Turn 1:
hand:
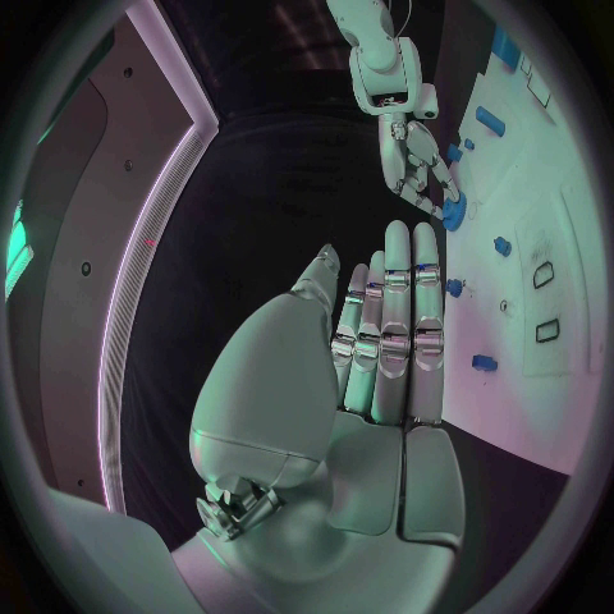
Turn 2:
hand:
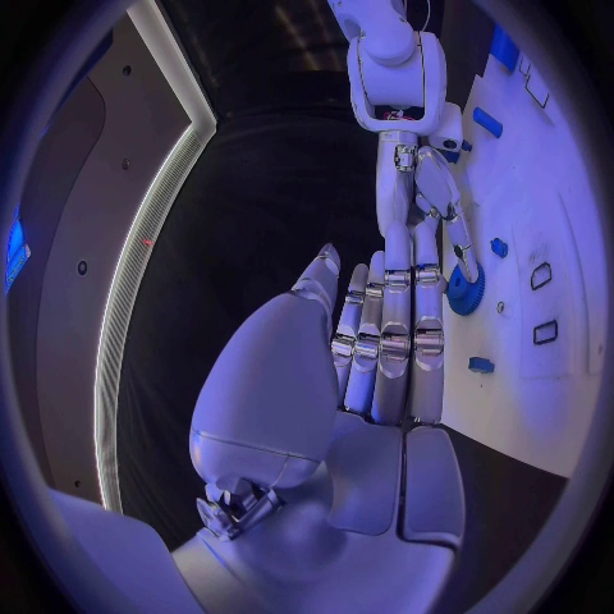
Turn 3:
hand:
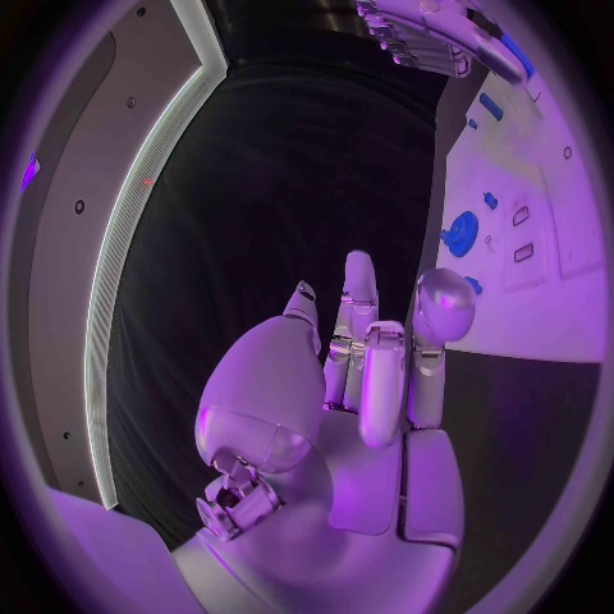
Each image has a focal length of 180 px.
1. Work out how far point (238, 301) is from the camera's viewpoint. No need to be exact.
67 centimeters
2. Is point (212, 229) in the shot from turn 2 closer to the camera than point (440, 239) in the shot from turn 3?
nope
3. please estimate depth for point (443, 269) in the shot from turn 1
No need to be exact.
26 centimeters
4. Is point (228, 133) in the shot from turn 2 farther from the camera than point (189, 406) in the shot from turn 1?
yep
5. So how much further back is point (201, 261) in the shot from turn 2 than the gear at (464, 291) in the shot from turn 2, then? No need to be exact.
66 centimeters
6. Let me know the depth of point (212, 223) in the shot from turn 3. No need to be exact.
73 centimeters
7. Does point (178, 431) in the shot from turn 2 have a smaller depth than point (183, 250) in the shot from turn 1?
yep
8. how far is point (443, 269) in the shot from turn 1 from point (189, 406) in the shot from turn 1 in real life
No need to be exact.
104 centimeters
